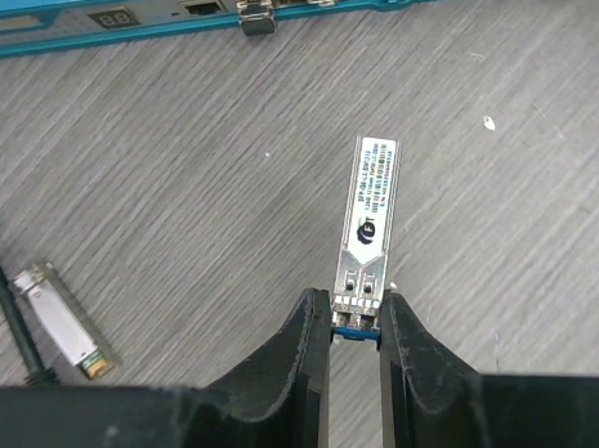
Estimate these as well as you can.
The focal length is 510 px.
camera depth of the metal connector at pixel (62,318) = 8 in
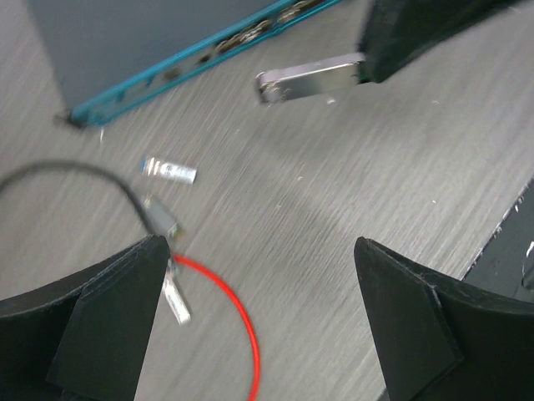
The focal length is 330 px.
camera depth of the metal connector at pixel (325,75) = 6 in
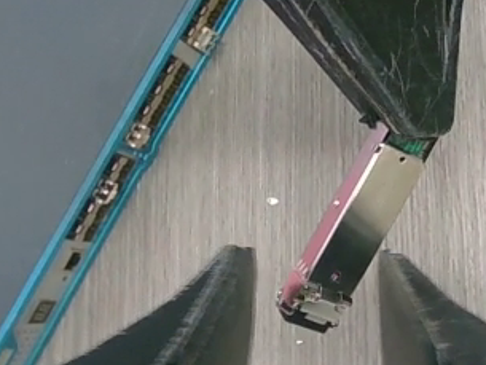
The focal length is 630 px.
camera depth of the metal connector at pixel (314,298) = 6 in
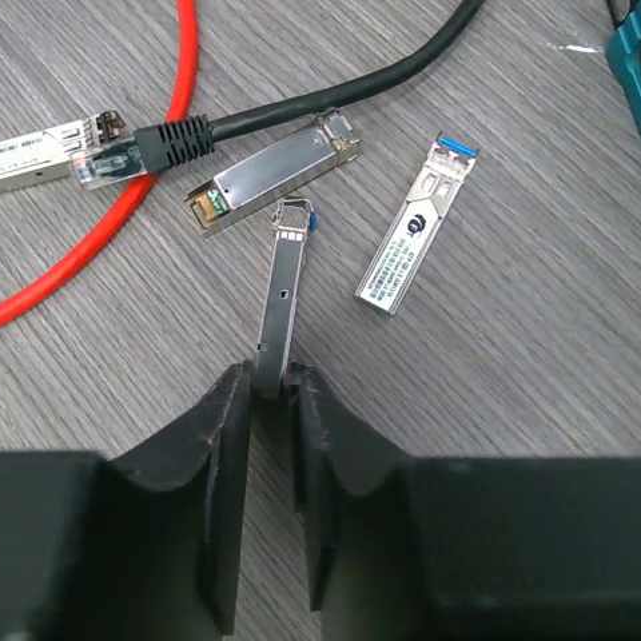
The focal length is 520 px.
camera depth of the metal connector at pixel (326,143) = 6 in
